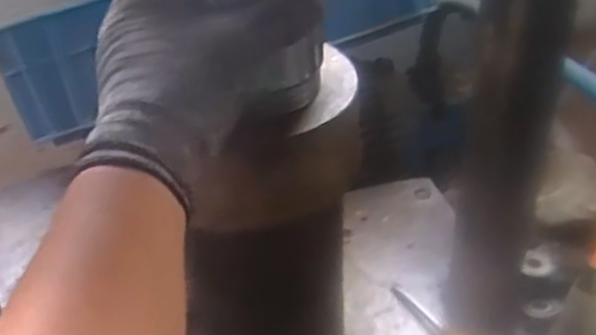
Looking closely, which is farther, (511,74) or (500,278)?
(500,278)

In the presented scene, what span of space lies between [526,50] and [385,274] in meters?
0.292

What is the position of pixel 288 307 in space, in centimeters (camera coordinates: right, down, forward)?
(-0.5, 10.6, 55.1)

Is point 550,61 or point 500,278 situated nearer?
point 550,61

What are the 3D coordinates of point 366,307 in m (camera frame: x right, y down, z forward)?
(0.064, 0.128, 0.655)

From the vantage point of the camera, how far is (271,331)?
0.548m

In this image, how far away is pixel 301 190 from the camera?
465 millimetres

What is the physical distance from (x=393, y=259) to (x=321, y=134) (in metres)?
0.285

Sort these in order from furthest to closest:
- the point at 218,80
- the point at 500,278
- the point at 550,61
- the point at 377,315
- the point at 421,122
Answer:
the point at 421,122 > the point at 377,315 > the point at 500,278 > the point at 550,61 > the point at 218,80

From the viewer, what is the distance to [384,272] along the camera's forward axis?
0.687 metres

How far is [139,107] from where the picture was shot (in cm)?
35.9

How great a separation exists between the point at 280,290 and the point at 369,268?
0.170 meters

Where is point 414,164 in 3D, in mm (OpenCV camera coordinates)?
(150, -3, 907)

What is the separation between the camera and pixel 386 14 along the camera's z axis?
29.91 inches

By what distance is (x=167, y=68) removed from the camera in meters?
0.366

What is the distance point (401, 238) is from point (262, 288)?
22.5 centimetres

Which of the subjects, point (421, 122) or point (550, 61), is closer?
point (550, 61)

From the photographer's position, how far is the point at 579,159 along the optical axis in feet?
2.756

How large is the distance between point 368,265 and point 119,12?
0.382 metres

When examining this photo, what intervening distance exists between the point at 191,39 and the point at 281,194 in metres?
0.126

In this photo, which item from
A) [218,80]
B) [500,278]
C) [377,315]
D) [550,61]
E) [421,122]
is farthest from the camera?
[421,122]

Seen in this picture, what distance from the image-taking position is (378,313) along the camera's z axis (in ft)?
2.123

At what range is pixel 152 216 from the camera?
32.4cm
